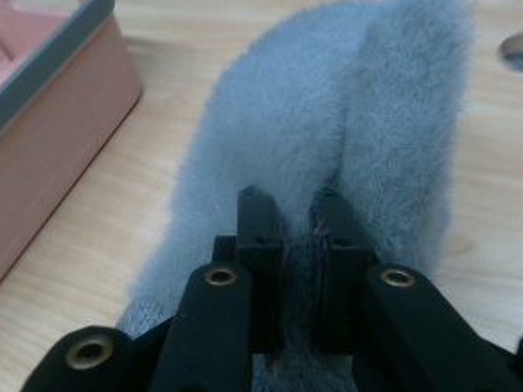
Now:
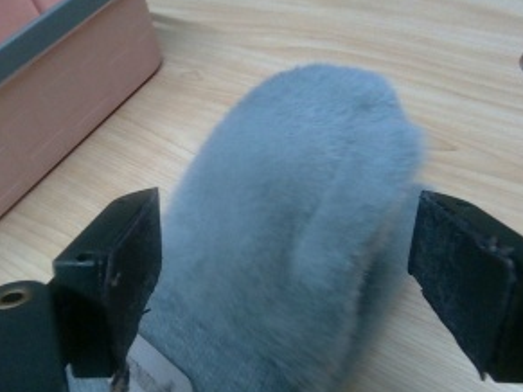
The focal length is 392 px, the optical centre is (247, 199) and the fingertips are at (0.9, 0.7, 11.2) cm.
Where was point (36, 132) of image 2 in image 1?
[28, 185]
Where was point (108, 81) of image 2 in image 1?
[93, 119]
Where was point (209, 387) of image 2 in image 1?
out of view
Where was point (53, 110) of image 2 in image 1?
[42, 160]
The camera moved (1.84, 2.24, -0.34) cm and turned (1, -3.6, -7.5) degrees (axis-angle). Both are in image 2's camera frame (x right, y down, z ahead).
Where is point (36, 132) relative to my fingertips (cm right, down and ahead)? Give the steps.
Match in image 1: (28, 185)
Lens distortion: small
Without the rotation = (28, 185) rotated by (-1, 3.6, 7.5) degrees = (63, 166)
Shift in y = 166 − 132 = 34 px
Pixels from centre = 166 − 199 = -33 px
Depth = (focal length × move down − pixels from centre × move ahead) / shift = (392 × 2.24 − (-33) × (-0.34)) / 34 = (878.08 − 11.22) / 34 = 866.86 / 34 = 25.5 cm
Right of the camera = (x − centre x) × depth / focal length = (36 − 247) × 25.5 / 392 = -13.7 cm
Down from the camera = (y − centre y) × depth / focal length = (132 − 199) × 25.5 / 392 = -4.4 cm
Offset = (right, down, depth) − fingertips = (-13.7, -4.4, 25.5) − (0.9, 0.7, 11.2) = (-14.6, -5.1, 14.3) cm
Would closing now pinch that exact spot? no
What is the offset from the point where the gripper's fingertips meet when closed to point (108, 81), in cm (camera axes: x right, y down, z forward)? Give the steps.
Match in image 1: (93, 119)
Lens distortion: small
Without the rotation = (93, 119) rotated by (-1, 3.6, 7.5) degrees = (132, 110)
Shift in y = 110 − 81 = 29 px
Pixels from centre = 110 − 199 = -89 px
Depth = (focal length × move down − pixels from centre × move ahead) / shift = (392 × 2.24 − (-89) × (-0.34)) / 29 = (878.08 − 30.26) / 29 = 847.82 / 29 = 29.2 cm
Right of the camera = (x − centre x) × depth / focal length = (108 − 247) × 29.2 / 392 = -10.4 cm
Down from the camera = (y − centre y) × depth / focal length = (81 − 199) × 29.2 / 392 = -8.8 cm
Offset = (right, down, depth) − fingertips = (-10.4, -8.8, 29.2) − (0.9, 0.7, 11.2) = (-11.3, -9.5, 18.0) cm
Would closing now pinch that exact spot? no
